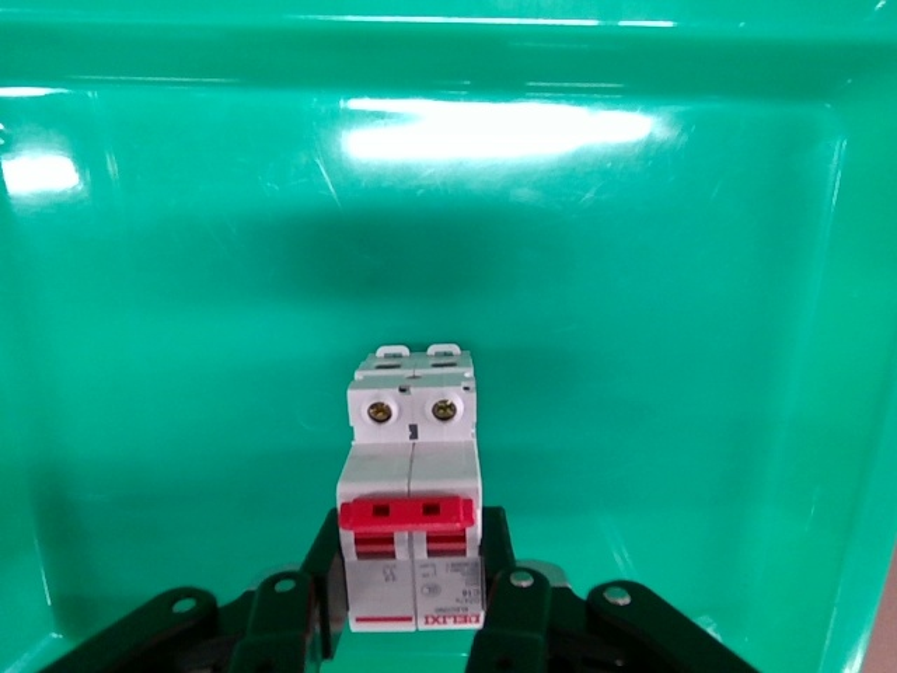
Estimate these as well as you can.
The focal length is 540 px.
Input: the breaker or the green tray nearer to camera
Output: The breaker.
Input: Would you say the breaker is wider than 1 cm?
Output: Yep.
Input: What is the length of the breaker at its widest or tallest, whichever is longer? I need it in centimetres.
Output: About 8.4 cm.
